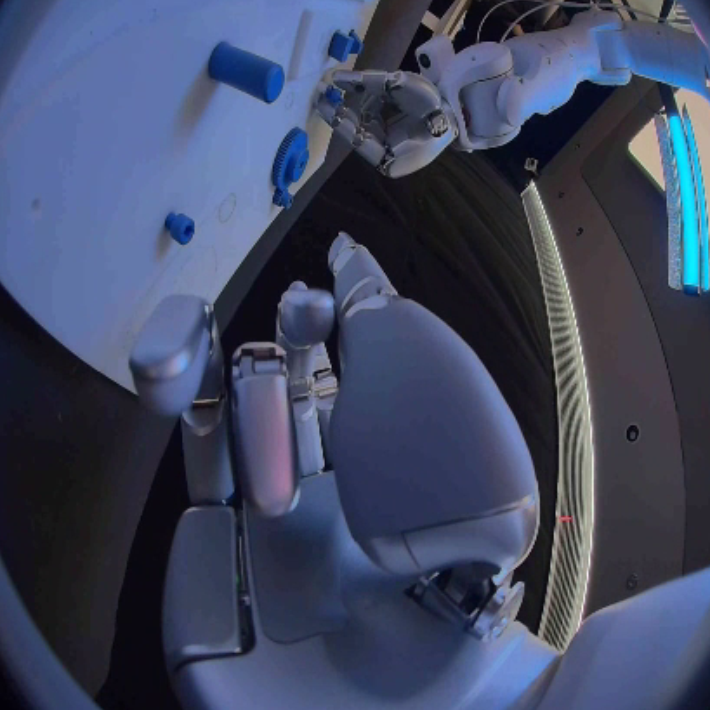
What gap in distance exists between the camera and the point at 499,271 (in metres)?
1.237

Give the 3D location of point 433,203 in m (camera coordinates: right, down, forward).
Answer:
(0.384, -0.590, 1.010)

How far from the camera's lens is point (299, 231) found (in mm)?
453

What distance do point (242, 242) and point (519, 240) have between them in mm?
2226

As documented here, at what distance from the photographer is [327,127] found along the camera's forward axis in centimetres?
28.5

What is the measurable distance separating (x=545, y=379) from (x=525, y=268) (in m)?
0.747

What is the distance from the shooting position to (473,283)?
1.020 m

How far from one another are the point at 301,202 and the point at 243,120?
1.021 ft

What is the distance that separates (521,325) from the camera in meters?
1.230

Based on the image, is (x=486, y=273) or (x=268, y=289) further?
(x=486, y=273)

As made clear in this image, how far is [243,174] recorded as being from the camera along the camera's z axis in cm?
16.3

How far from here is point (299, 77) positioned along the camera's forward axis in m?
0.140

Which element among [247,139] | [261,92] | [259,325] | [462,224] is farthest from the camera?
[462,224]

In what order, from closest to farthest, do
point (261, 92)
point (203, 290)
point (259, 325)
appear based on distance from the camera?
1. point (261, 92)
2. point (203, 290)
3. point (259, 325)

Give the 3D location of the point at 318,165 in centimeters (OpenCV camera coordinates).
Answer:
(-6.6, -26.3, 35.2)

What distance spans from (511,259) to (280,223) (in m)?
1.675

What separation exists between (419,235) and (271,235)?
69.3cm

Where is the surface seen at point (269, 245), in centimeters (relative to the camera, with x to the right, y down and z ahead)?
(-14.7, -14.9, 36.9)

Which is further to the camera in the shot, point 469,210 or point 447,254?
point 469,210

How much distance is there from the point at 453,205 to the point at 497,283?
0.442 meters

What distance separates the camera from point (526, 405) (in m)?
1.049

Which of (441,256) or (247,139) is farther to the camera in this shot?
(441,256)

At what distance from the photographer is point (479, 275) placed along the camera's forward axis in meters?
1.082
